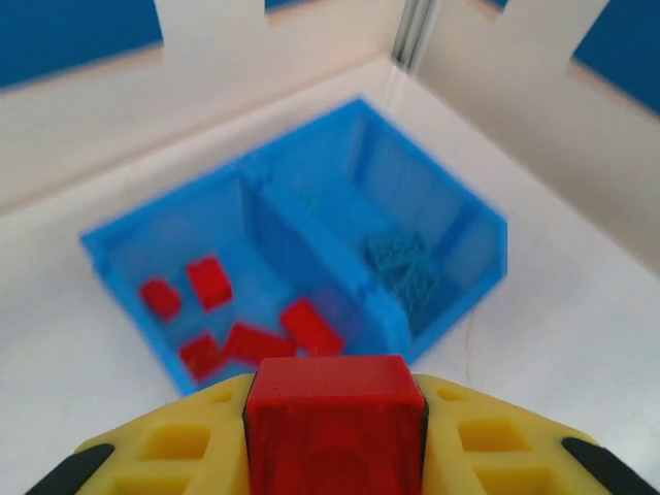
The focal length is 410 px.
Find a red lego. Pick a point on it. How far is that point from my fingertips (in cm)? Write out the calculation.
Where the fingertips would meet: pixel (337, 397), depth ≈ 9.4 cm
Red lego: pixel (335, 425), depth ≈ 7.2 cm
Forward = object depth - fingertip depth = 7.2 - 9.4 = -2.2 cm
Right of the fingertips ≈ -0.1 cm
Down from the fingertips ≈ -0.3 cm
Distance = √(forward² + right² + down²) = √((-2.2)² + (-0.1)² + (-0.3)²) = 2.2 cm
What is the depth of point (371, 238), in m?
0.470
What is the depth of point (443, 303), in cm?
44.2
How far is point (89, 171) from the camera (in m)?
0.472
